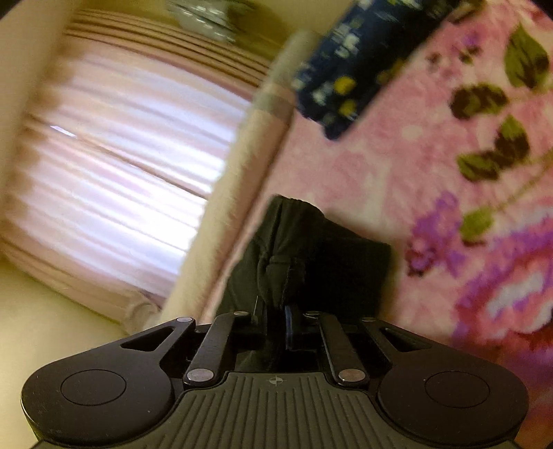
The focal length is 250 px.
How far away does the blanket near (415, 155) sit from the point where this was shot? 19.0 cm
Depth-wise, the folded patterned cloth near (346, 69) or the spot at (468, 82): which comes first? the spot at (468, 82)
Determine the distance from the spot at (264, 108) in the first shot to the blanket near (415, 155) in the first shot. 62.2 cm
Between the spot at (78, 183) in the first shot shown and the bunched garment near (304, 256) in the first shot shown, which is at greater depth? the spot at (78, 183) in the first shot shown
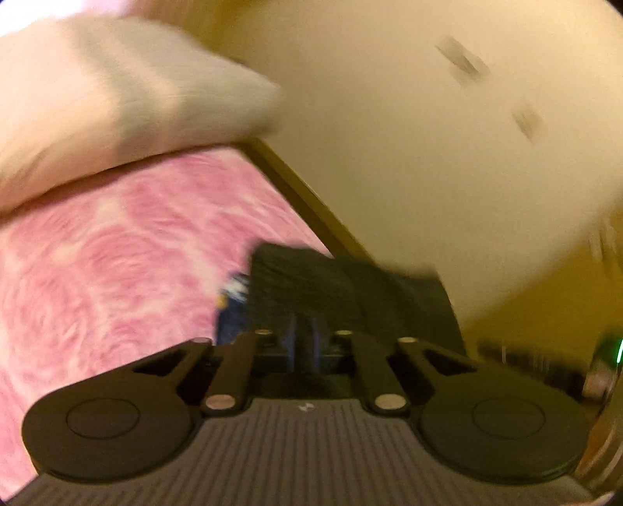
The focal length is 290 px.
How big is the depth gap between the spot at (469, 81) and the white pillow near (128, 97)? 58.1 cm
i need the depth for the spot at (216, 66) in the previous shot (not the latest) 161.8 cm
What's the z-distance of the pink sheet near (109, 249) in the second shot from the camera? 30.2 cm
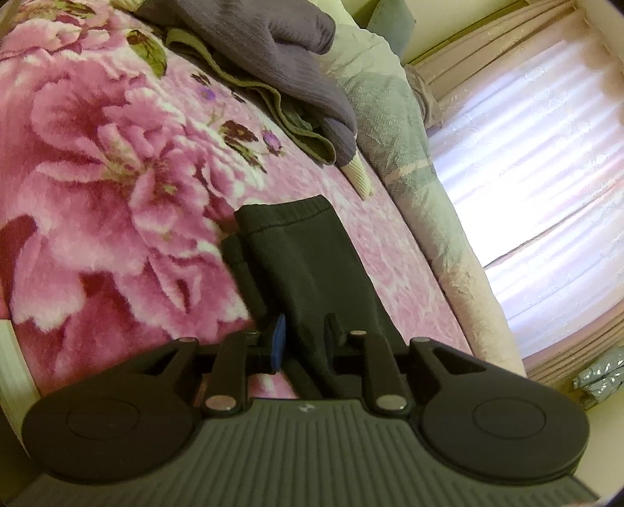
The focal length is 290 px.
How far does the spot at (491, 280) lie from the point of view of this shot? 170.4 cm
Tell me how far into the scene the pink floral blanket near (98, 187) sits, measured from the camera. 11.3 cm
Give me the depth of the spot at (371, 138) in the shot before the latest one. 121.9 cm
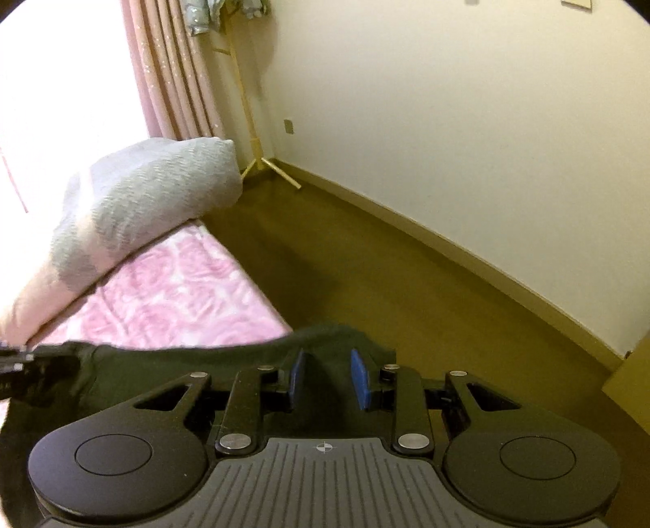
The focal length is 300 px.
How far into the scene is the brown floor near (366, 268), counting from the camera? 113.7 cm
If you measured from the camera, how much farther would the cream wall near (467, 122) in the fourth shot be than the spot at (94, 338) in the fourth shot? 44.7 cm
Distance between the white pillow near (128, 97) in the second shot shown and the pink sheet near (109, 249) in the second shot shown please 21.2 cm
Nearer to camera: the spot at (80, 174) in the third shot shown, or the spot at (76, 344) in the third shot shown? the spot at (76, 344) in the third shot shown
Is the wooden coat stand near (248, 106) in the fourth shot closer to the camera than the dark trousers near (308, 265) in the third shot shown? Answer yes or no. no
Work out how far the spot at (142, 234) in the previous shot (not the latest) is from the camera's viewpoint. 12.6 cm
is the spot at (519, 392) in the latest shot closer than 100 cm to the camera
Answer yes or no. yes
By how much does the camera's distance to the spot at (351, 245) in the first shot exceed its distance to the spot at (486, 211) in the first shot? 5.4 cm
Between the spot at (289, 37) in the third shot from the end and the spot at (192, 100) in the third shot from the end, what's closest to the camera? the spot at (192, 100) in the third shot from the end
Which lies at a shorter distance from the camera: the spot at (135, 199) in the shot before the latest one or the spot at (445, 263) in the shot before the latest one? the spot at (135, 199) in the shot before the latest one
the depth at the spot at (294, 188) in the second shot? 154.5 cm
